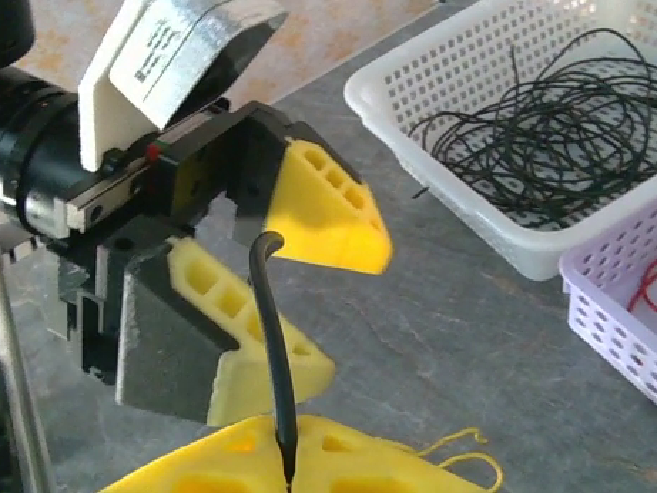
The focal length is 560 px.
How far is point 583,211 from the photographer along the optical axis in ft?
1.58

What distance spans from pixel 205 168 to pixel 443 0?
2.346 feet

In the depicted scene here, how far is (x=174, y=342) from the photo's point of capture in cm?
15.6

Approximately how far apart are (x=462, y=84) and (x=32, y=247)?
0.53 m

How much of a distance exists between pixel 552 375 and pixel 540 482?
7.6cm

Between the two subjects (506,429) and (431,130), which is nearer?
(506,429)

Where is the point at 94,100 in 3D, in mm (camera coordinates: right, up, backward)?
(-75, 47, -172)

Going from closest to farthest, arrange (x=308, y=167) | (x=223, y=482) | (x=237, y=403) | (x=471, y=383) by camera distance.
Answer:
(x=223, y=482), (x=237, y=403), (x=308, y=167), (x=471, y=383)

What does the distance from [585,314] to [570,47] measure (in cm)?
33.4

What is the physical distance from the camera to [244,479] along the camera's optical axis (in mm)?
70

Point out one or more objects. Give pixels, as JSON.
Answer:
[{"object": "black cable", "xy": [272, 341]}]

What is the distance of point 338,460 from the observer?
2.94 inches

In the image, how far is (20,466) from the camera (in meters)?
0.45

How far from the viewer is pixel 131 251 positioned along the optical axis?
0.16 m

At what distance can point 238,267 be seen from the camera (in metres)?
0.54

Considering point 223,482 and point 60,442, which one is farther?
point 60,442

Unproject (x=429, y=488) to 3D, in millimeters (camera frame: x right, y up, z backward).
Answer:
(12, -29, -69)

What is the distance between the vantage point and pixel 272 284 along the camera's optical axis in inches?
20.37
